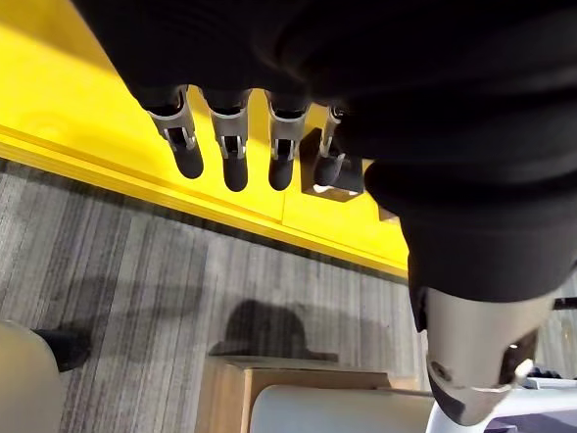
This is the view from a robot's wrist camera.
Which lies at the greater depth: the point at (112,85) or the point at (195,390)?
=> The point at (195,390).
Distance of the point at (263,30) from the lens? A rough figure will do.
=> Roughly 6 cm.
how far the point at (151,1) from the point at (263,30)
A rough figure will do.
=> Roughly 2 cm.
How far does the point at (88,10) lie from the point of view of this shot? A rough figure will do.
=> Roughly 6 cm.
